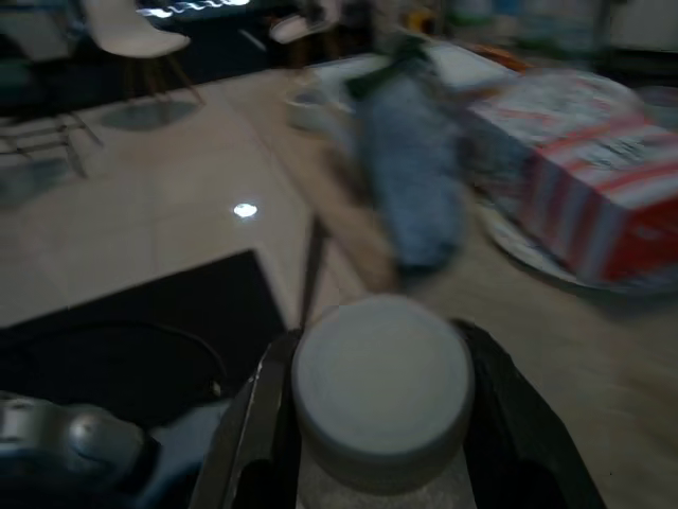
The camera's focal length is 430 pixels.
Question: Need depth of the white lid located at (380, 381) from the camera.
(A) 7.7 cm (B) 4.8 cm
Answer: A

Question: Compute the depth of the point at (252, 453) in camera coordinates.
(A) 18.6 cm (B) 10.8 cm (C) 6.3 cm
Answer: C

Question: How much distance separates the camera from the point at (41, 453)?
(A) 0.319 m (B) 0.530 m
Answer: A

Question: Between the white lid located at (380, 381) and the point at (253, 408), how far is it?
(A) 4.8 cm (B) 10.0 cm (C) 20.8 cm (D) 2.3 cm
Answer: D

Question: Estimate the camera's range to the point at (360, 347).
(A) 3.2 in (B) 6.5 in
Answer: A

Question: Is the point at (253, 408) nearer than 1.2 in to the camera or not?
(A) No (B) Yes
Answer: A

